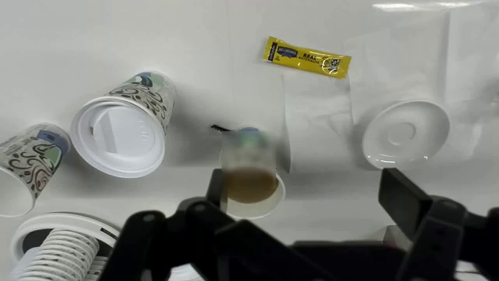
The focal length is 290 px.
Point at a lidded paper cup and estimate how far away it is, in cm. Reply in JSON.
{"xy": [128, 136], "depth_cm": 29.8}
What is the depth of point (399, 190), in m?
0.14
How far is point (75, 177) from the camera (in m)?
0.48
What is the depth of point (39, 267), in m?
0.44
